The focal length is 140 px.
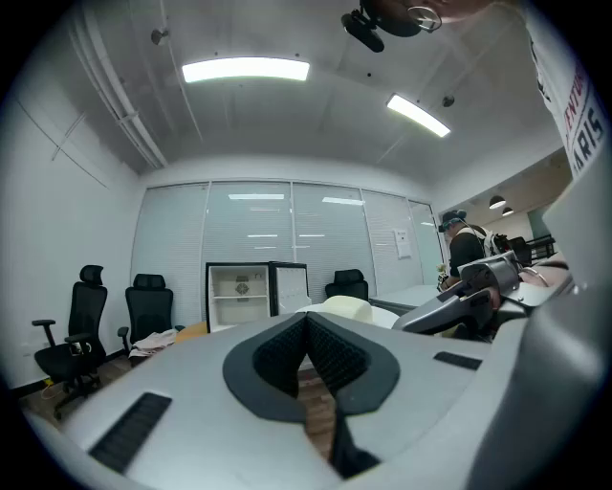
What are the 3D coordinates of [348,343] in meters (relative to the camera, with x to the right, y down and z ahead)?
(0.023, 0.052, 0.065)

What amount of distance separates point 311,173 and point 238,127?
1.459m

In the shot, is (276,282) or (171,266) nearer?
(276,282)

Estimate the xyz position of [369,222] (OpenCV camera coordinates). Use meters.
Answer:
(0.922, -0.293, 1.949)

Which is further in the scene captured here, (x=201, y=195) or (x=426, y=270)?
(x=426, y=270)

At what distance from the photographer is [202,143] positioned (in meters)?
1.648

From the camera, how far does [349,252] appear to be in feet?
5.767

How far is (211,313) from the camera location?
0.720 m

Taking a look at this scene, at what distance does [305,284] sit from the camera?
1.078m

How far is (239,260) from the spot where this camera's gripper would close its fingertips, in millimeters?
1501

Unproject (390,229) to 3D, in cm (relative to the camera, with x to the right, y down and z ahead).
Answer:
(131.5, -21.2, 202.5)

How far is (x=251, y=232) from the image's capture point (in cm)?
153.5

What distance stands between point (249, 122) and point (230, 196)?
58.32 inches

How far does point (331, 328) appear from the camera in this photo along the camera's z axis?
0.081 m

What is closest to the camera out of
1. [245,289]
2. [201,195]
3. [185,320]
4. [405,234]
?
[245,289]

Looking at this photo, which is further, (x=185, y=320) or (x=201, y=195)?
(x=201, y=195)

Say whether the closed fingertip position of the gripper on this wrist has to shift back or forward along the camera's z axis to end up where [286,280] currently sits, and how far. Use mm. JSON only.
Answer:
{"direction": "forward", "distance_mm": 793}

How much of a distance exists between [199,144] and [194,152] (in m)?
0.165

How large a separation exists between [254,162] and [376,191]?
1.903 metres

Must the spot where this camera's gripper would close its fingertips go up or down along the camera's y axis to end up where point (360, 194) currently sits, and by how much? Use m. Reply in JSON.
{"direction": "up", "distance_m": 0.782}

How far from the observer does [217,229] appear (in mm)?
1455

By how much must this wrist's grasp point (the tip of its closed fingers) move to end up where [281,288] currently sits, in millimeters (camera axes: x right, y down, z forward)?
(-151, 225, 740)

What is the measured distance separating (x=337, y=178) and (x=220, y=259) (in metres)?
1.880

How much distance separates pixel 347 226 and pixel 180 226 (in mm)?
2056

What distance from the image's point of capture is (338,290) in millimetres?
1478

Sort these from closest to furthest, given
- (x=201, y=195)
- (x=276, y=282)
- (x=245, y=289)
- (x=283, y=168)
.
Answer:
(x=276, y=282) → (x=245, y=289) → (x=201, y=195) → (x=283, y=168)

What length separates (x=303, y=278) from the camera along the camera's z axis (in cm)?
107.8
